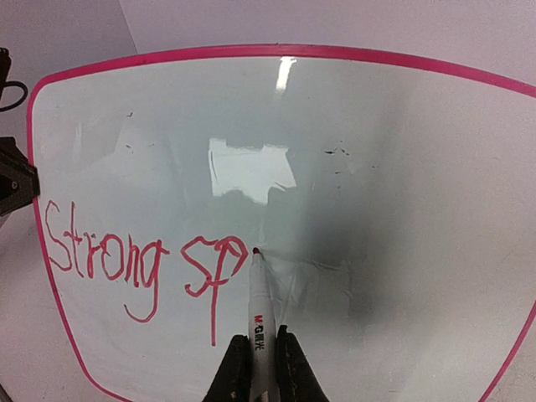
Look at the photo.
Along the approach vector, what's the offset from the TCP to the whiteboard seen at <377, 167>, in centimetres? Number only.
5.8
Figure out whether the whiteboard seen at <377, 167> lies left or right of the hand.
right
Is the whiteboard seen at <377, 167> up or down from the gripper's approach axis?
up
